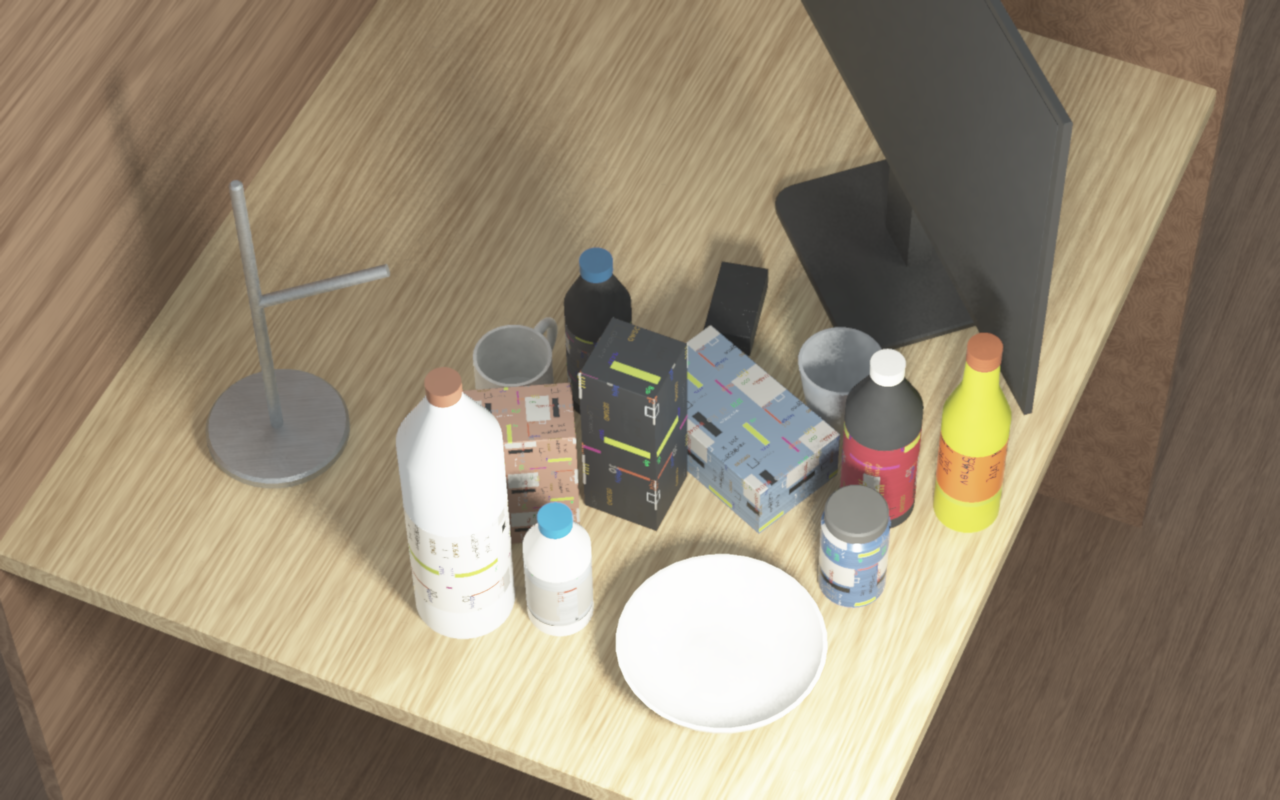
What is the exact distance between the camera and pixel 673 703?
8.853 feet

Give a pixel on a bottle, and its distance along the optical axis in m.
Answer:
(558, 572), 2.676 m

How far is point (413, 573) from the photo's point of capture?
272.1 cm

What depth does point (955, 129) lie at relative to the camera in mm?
2704

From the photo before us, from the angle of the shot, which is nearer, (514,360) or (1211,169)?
(514,360)

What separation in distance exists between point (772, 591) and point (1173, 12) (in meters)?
0.764

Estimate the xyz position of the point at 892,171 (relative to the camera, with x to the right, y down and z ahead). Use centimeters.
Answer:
(23.8, -21.5, 295.1)

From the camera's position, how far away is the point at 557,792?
3.528 m

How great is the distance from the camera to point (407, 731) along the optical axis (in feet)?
11.743

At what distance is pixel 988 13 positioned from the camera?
8.336ft

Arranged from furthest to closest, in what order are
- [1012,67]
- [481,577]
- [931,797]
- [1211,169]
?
[931,797] → [1211,169] → [481,577] → [1012,67]

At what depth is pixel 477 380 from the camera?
2.851 meters

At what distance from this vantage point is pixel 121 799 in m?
3.292

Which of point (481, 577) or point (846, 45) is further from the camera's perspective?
point (846, 45)

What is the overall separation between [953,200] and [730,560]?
373 millimetres

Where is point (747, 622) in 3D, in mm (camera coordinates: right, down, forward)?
(94, 195, 2753)

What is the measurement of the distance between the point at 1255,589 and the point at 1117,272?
2.661 feet

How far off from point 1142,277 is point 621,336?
0.894 m
